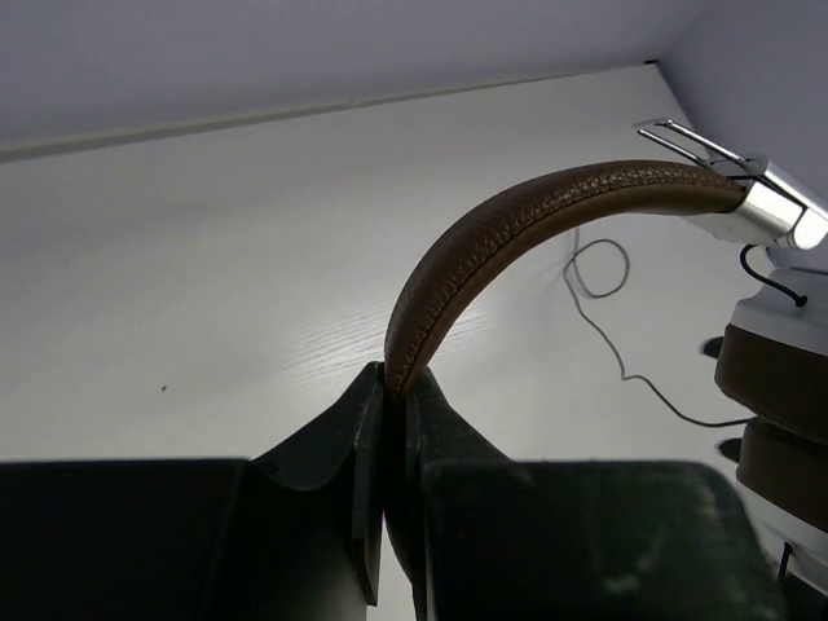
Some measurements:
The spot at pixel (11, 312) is zero centimetres above the table.
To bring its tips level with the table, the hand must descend thirty-nine centimetres.
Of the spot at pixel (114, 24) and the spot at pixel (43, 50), the spot at pixel (43, 50) is lower.
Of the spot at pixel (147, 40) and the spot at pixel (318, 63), the spot at pixel (147, 40) is higher.
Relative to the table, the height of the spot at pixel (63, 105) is four centimetres.
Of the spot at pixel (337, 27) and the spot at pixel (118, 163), the spot at pixel (337, 27) is higher.
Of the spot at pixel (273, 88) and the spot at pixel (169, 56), the spot at pixel (169, 56) is higher.
